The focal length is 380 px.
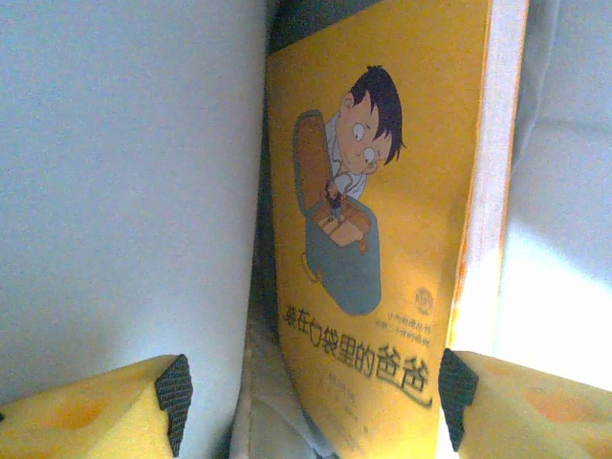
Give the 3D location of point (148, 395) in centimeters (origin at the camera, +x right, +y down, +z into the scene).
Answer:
(-3.0, 3.1, 7.2)

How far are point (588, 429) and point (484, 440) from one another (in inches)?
0.75

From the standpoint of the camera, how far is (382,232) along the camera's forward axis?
0.128m

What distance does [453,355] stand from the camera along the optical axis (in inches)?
3.33

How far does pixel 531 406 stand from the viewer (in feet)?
0.208

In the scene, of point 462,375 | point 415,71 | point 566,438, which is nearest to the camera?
point 566,438

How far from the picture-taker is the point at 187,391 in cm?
9.2

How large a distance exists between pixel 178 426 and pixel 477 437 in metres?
0.065

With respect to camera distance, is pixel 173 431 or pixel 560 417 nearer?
pixel 560 417

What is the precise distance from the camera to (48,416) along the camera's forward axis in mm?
64

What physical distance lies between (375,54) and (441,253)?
6.8 cm

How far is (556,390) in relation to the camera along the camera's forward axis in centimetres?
6.9

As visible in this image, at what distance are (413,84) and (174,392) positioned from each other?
10.4 cm

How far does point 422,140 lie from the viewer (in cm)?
11.1

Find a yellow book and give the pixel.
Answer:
[382, 240]

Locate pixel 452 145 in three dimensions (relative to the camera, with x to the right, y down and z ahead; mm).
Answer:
(40, -24, 102)

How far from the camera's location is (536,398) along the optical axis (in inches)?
2.62
